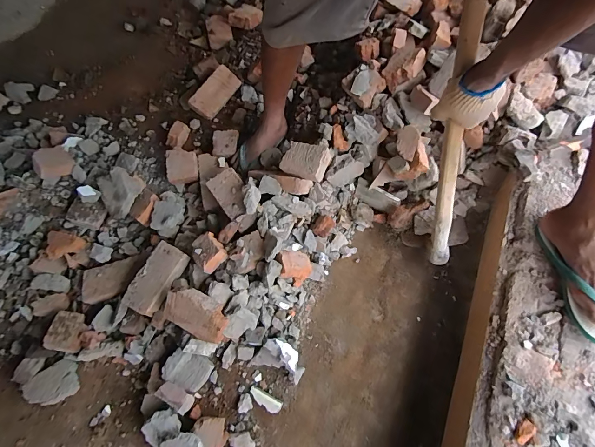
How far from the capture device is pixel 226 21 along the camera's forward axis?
117.7cm

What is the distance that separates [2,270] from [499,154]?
131.0 cm

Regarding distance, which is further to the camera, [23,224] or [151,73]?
[151,73]

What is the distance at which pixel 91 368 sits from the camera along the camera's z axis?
803 millimetres

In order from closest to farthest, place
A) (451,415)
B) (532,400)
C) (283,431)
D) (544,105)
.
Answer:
(532,400) < (451,415) < (283,431) < (544,105)

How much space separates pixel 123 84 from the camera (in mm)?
1095

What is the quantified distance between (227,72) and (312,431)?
1.06 m

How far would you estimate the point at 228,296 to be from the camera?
2.671 ft

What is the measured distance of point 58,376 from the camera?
0.77 m

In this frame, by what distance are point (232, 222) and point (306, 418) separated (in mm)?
507

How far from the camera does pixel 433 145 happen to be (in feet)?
2.99

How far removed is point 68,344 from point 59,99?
30.60 inches

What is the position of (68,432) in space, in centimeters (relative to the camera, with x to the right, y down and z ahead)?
(-52.0, 47.4, 74.7)

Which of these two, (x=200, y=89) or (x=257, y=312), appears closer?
(x=257, y=312)

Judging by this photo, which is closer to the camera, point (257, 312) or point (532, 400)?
point (532, 400)

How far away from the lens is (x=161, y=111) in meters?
1.07

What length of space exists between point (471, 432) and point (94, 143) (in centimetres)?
120.4

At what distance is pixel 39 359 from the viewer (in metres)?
0.78

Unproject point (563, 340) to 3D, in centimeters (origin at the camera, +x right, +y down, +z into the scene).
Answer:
(52.1, 22.8, 64.4)

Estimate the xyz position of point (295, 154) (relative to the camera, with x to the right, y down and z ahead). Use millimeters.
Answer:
(-4, -183, 875)

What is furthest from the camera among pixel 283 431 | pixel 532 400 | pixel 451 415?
pixel 283 431

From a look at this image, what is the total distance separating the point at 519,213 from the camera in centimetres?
77.8

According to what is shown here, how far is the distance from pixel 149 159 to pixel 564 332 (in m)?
1.14
